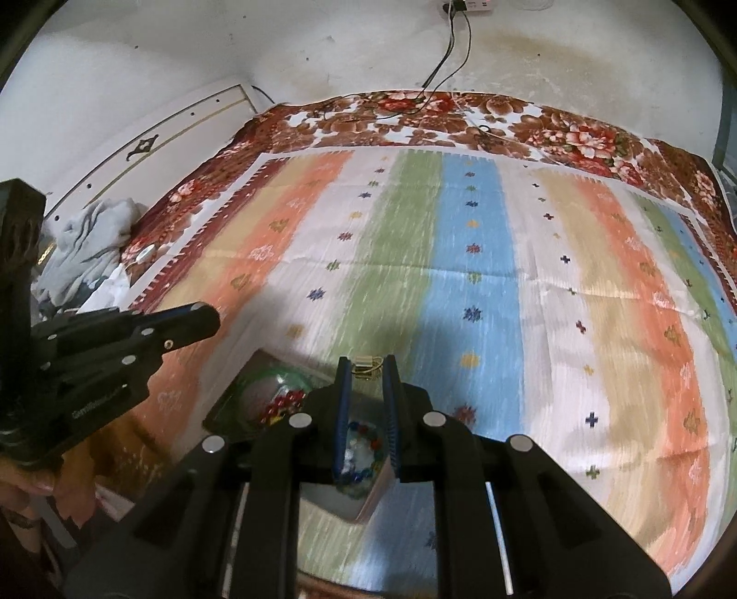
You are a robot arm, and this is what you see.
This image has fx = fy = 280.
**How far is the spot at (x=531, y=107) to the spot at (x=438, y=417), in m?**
1.021 metres

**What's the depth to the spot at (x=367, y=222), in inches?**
17.7 inches

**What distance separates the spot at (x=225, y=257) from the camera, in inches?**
17.5 inches

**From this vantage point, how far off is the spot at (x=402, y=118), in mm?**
772 millimetres

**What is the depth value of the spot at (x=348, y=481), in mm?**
197 millimetres

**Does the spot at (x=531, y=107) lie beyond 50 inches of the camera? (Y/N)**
N

